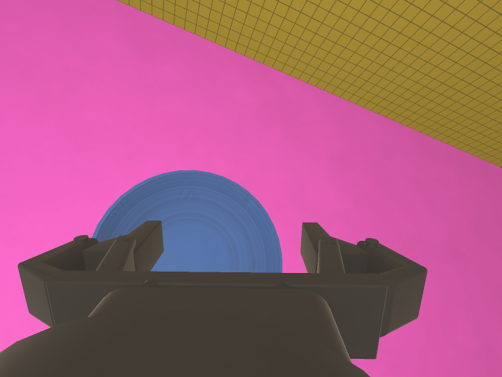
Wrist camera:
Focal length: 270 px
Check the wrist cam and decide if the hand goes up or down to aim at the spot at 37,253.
down

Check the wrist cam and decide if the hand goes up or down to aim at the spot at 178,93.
up

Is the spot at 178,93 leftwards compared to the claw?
Yes.

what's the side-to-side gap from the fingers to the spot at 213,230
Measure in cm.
left by 3.5

